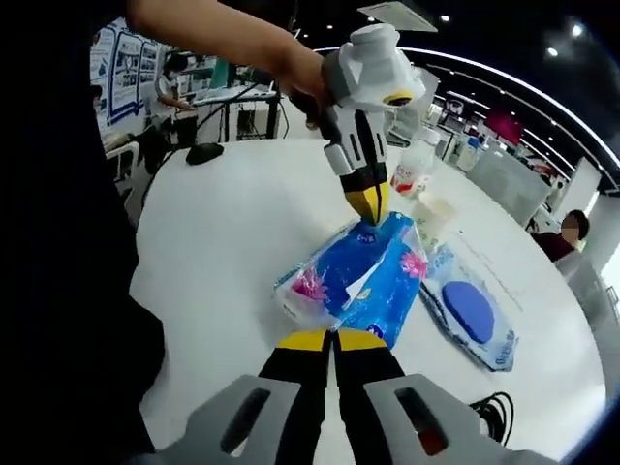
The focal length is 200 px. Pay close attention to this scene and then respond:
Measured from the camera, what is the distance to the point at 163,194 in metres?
0.295

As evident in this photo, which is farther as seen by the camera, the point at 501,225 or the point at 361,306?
the point at 501,225

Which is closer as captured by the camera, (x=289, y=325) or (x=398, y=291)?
(x=398, y=291)

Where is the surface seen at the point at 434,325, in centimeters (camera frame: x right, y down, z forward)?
(14.1, 11.5, 22.4)

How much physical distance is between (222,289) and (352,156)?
0.194 meters

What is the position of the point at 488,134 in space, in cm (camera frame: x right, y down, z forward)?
(305.0, -192.8, 258.8)

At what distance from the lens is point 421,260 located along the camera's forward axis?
0.648 ft

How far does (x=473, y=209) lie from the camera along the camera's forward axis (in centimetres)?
55.7

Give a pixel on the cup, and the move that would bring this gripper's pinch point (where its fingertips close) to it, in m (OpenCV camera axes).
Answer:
(432, 219), offset (0.141, -0.080, 0.139)

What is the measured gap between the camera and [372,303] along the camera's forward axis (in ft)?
0.490

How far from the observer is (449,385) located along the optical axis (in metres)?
0.162

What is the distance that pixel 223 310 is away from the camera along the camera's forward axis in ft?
0.612

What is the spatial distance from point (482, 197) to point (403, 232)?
84.0 centimetres

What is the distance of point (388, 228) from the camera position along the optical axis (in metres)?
0.203

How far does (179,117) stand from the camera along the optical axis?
1.326 metres

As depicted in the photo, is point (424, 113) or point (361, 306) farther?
point (424, 113)

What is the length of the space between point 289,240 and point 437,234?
22.0 cm

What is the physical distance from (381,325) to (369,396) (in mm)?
101
